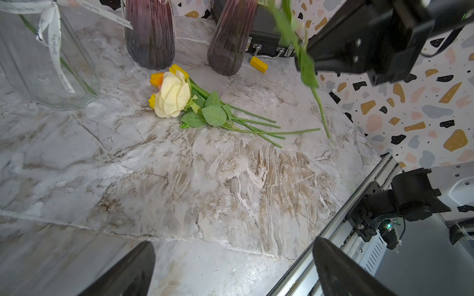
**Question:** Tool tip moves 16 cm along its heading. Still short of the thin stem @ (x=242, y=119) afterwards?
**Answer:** Yes.

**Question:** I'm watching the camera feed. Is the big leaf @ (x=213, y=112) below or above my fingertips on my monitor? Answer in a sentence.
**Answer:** The big leaf @ (x=213, y=112) appears above the fingertips in the image.

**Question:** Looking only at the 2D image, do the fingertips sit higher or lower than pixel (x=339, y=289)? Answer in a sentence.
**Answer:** The fingertips are higher in the 2D image.

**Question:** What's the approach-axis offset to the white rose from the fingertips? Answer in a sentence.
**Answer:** The gripper's remaining advance to be level with the white rose is 23 cm.

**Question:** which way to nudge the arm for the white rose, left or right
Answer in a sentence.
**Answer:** For alignment with the white rose, the direction of travel is left.

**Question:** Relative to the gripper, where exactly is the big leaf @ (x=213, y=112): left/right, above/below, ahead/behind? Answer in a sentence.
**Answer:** Measured from the fingertips in the gripper frame, the big leaf @ (x=213, y=112) lies 4 cm to the left, 1 cm up and 27 cm forward.

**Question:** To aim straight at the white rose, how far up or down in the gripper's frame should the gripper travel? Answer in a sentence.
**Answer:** Measured in the wrist cam image, the white rose's vertical distance from the end effector's aim line is 4 cm up.

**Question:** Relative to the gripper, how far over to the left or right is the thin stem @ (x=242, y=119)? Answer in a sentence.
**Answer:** The sideways correction needed to align the end effector with the thin stem @ (x=242, y=119) is 2 cm to the right.

